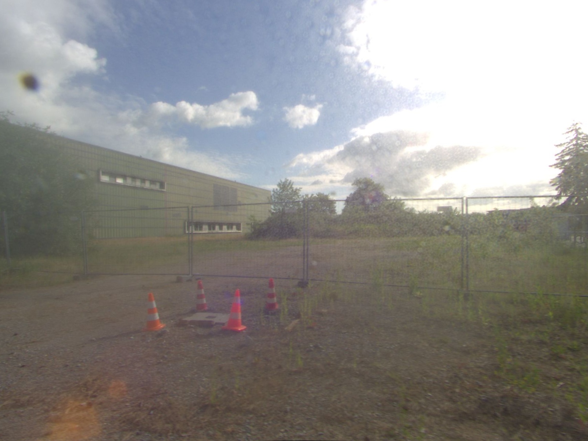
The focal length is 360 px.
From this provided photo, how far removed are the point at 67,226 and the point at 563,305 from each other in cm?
1914

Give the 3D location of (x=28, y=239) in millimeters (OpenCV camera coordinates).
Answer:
(-12546, 854, 17360)

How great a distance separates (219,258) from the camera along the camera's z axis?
17.0m

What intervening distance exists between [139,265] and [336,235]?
37.4 meters

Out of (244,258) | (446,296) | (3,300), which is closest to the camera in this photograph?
(446,296)

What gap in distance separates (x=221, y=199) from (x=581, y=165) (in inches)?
2761

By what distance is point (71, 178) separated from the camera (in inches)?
831

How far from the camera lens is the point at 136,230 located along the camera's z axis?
4491 cm

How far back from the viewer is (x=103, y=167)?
4040 centimetres

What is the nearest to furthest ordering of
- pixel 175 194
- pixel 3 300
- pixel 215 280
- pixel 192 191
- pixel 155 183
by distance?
pixel 3 300, pixel 215 280, pixel 155 183, pixel 175 194, pixel 192 191

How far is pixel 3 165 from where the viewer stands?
56.7 feet

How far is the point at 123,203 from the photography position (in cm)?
4291

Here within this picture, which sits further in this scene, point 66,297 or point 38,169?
point 38,169

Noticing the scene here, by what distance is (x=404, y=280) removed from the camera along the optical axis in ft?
31.5

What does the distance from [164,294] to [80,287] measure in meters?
2.82

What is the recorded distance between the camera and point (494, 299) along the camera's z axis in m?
6.68

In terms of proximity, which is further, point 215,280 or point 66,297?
point 215,280

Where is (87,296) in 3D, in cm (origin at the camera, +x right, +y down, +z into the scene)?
(-453, 159, 801)

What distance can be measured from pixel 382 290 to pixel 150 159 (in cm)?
4550

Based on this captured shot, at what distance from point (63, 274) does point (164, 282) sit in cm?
336

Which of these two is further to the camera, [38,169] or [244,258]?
[38,169]

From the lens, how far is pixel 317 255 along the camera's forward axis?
59.9 ft

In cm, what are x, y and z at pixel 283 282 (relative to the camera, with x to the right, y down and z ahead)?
(-26, 153, 919)
